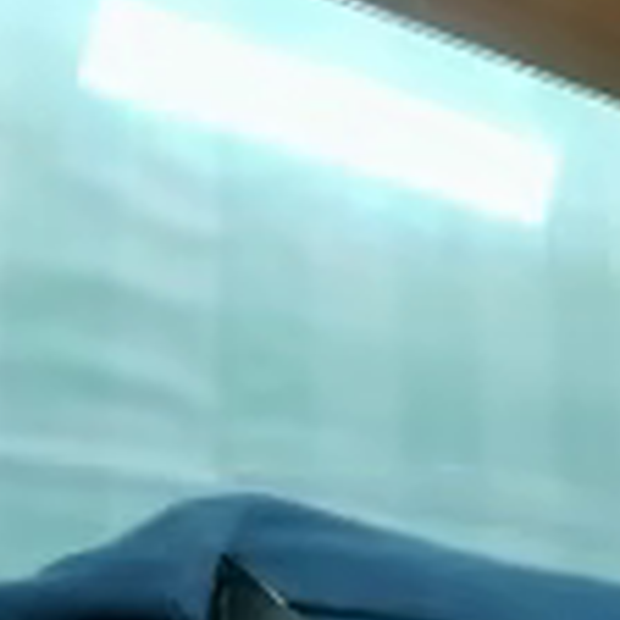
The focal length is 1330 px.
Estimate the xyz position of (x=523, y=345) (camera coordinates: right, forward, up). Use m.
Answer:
(0.082, 0.518, -0.014)

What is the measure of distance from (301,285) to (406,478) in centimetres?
7.7

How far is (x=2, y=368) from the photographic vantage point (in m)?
0.39

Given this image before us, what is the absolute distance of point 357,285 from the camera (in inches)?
18.89

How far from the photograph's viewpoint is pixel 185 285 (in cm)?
43.9

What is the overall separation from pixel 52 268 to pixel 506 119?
22.2 centimetres

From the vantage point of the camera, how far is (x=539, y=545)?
493 millimetres

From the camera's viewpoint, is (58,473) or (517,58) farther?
(517,58)

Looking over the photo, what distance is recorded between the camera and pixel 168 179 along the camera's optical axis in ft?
1.47

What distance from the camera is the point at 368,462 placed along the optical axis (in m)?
0.46

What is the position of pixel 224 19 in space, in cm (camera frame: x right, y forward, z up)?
(-3.1, 48.7, 10.5)

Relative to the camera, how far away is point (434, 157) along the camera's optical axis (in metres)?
0.52

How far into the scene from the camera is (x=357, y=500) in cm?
45.2

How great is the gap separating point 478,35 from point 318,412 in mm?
195

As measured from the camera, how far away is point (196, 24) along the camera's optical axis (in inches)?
18.84

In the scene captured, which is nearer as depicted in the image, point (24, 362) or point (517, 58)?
point (24, 362)

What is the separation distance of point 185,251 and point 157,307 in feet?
0.08

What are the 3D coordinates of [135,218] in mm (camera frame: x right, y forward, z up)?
(-57, 436, 30)

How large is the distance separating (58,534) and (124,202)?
0.376 ft

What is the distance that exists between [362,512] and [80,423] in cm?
10.8
